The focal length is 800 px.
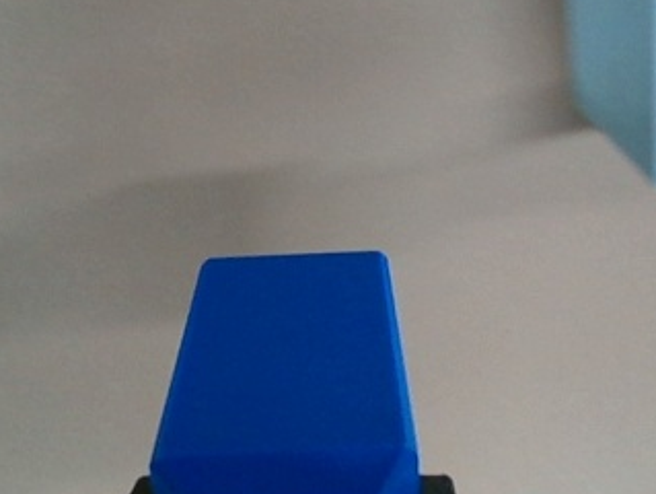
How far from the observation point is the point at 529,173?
295 millimetres

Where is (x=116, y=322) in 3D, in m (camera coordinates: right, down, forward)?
(-0.084, 0.030, 0.320)

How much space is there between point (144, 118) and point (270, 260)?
0.371ft

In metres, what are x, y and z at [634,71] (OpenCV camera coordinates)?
(0.083, -0.048, 0.211)

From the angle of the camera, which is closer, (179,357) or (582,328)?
(179,357)

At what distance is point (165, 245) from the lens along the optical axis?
30.5 cm

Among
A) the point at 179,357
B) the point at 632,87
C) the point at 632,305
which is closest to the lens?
the point at 179,357

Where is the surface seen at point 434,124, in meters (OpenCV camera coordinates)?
(0.039, -0.044, 0.285)

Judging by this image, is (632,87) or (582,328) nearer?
(632,87)

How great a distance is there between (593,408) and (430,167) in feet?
0.464

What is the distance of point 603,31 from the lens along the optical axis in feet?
0.751

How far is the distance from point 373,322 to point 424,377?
7.09 inches

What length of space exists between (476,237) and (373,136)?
59mm

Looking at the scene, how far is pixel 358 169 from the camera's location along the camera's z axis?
29.2 cm

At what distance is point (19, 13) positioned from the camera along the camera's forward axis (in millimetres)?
261

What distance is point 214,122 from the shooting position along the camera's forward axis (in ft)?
0.923

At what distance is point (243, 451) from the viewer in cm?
13.4

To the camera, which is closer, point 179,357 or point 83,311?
point 179,357

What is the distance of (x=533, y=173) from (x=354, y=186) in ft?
0.221

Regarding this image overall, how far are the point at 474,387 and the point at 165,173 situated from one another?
15.9cm

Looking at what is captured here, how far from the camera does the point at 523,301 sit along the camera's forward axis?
1.059ft

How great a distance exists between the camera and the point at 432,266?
0.313m

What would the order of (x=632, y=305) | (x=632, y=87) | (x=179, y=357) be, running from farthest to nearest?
(x=632, y=305)
(x=632, y=87)
(x=179, y=357)
